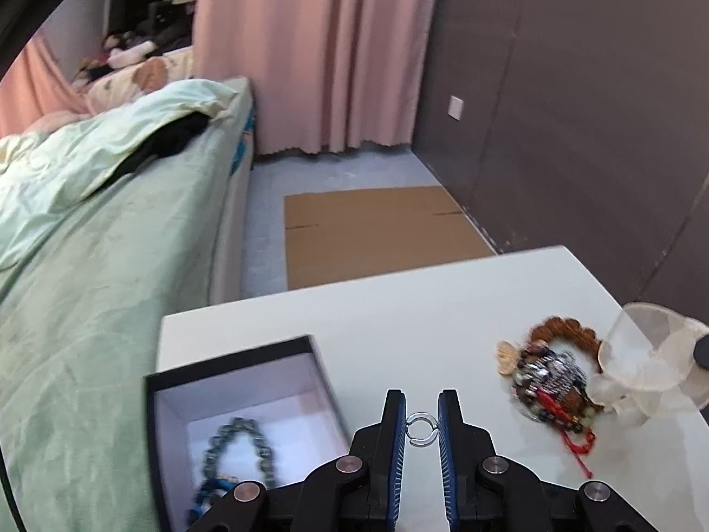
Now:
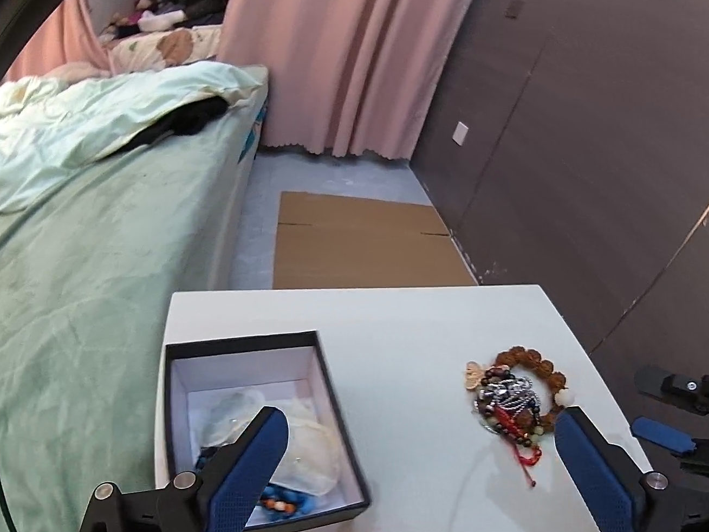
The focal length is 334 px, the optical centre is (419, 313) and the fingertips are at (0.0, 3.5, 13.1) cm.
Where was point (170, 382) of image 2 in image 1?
[156, 417]
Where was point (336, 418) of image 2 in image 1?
[343, 433]
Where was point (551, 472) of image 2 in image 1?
[608, 458]
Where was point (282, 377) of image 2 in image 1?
[282, 393]
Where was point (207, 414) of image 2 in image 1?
[207, 445]
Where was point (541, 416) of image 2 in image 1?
[590, 395]
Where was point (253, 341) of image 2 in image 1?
[240, 357]
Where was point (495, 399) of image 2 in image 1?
[535, 382]
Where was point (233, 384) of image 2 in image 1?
[230, 408]
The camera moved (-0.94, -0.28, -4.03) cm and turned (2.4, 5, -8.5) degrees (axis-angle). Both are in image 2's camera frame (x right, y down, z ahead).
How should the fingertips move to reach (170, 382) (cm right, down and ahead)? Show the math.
Match in image 1: (156, 417)
Lens distortion: too large to triangulate
Depth: about 15.0 cm
Right of the camera: about -14.3 cm
Down from the camera: about 4.0 cm
Offset = (right, down, depth) - fingertips = (-14.3, 4.0, 15.0) - (0.0, 3.5, 13.1) = (-14.3, 0.5, 1.9) cm
Between the fingers? no
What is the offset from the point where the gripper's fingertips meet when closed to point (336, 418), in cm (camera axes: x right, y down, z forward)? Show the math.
Match in image 1: (343, 433)
Lens distortion: small
Corrected for the turn = (343, 433) rotated by (-2.4, -5, 8.5) degrees = (291, 437)
Disparity in x = 291 - 336 = -45 px
Pixels from centre = 291 - 419 = -128 px
Depth = (focal length * move right - pixels from centre * move ahead) / disparity = (334 * (-0.94) - (-128) * (-4.03)) / (-45) = (-313.96 - 515.84) / (-45) = -829.8 / (-45) = 18.4 cm
Right of the camera: about -4.8 cm
Down from the camera: about 6.1 cm
Offset = (right, down, depth) - fingertips = (-4.8, 6.1, 18.4) - (0.0, 3.5, 13.1) = (-4.8, 2.6, 5.3) cm
Between the fingers? no
